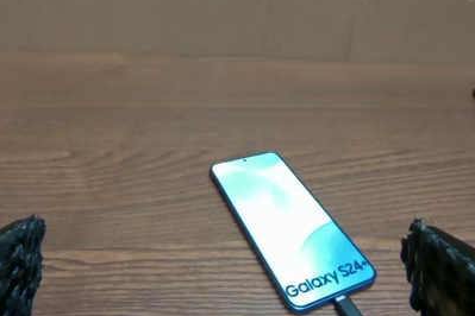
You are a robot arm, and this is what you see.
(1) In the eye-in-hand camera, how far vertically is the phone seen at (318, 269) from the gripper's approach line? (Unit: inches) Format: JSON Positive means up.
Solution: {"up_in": -6.2}
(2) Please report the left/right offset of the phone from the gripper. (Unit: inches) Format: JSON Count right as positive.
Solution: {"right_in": 2.6}
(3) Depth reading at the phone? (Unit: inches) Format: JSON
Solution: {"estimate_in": 11.0}
